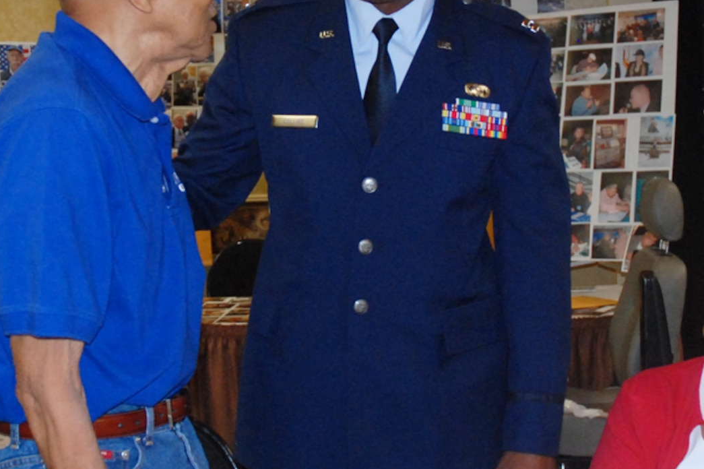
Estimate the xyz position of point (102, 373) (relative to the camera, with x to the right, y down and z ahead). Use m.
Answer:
(-0.29, 0.16, 1.36)

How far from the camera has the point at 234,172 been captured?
6.33ft

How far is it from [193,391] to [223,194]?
1969 mm

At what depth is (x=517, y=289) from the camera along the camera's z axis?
1785mm

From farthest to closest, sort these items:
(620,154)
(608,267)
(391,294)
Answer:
(608,267), (620,154), (391,294)

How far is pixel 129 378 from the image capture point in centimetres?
137

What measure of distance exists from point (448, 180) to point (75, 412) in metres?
0.76

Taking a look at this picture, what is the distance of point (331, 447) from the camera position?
5.82 ft

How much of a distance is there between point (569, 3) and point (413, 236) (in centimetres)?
420

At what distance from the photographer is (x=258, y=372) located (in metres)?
1.85

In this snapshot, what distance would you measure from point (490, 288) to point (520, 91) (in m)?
0.33

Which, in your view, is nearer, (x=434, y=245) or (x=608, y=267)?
(x=434, y=245)

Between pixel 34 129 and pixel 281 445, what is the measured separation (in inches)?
30.3

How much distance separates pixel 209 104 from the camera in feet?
6.32

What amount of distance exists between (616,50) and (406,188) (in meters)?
3.15

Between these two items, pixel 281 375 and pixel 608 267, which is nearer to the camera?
pixel 281 375

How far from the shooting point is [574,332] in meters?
3.80

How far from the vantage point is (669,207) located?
3.12m

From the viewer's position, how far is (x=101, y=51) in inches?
54.2

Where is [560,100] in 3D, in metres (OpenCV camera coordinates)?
(0.91, -0.59, 4.89)

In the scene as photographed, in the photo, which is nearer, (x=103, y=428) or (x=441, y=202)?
(x=103, y=428)

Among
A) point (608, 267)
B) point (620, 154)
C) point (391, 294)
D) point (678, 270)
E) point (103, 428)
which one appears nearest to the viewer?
point (103, 428)

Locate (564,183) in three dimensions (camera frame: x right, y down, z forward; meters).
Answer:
(0.34, -0.08, 1.80)
